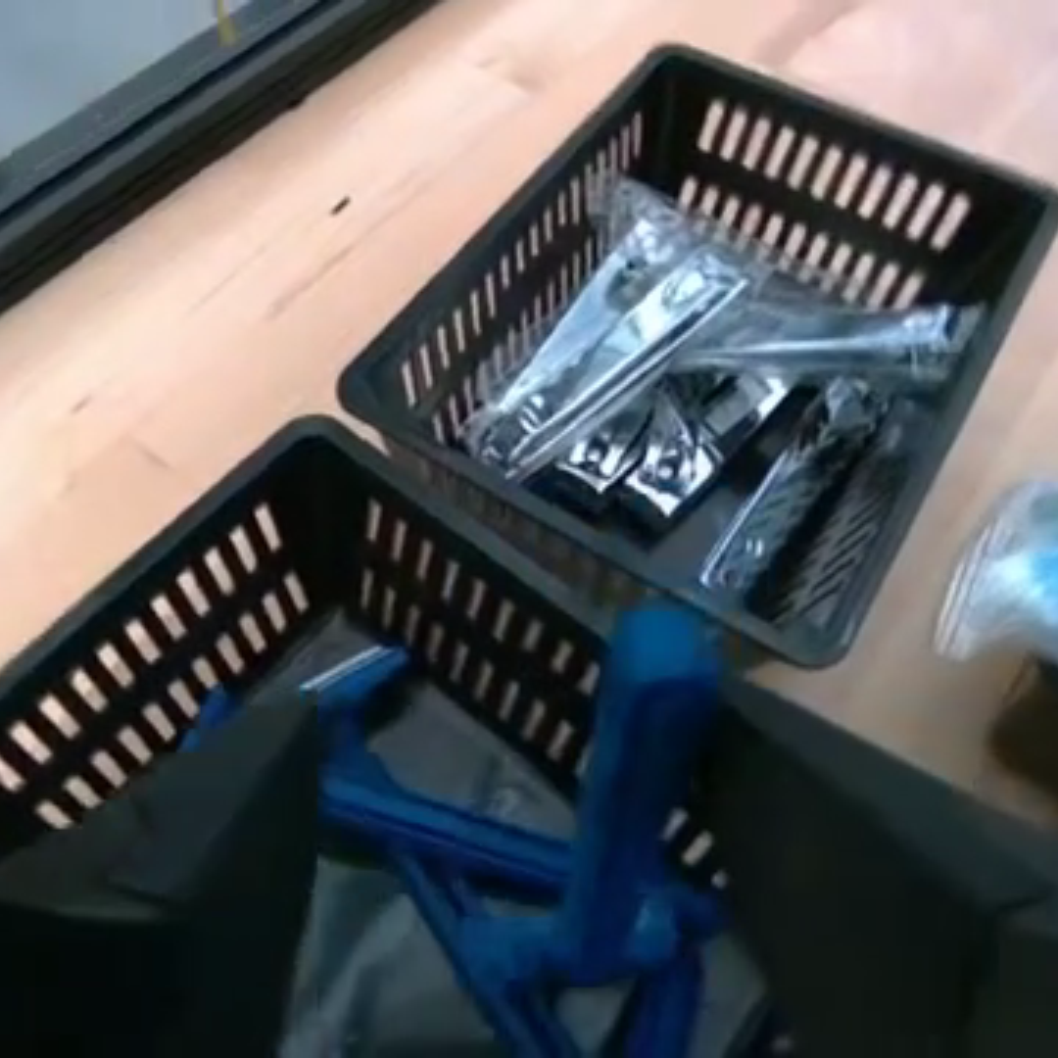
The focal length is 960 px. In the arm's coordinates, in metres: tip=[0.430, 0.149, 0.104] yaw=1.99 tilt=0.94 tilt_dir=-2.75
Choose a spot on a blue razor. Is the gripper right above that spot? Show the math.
Blue razor: pixel (650, 747)
Where the gripper would land: (454, 900)
Offset right in the image ≈ 0.012 m
Offset up in the image ≈ -0.009 m, after correcting for the viewing angle (in raw pixels, the point is above the landing spot)
Image right, in the arm's axes = (cos(yaw), sin(yaw)) = (cos(1.99), sin(1.99)) = (-0.407, 0.913)
Image up, in the arm's axes = (-sin(yaw), cos(yaw)) = (-0.913, -0.407)
Move = offset right · image right + offset up · image up = 0.012 · (-0.407, 0.913) + (-0.009) · (-0.913, -0.407) = (0.003, 0.015) m
Target = tip + move = (0.430, 0.149) + (0.003, 0.015) = (0.433, 0.164) m
Distance to move = √(0.003² + 0.015²) = 0.015 m
Lined up (within 0.02 m)? 0.015 < 0.02, so yes
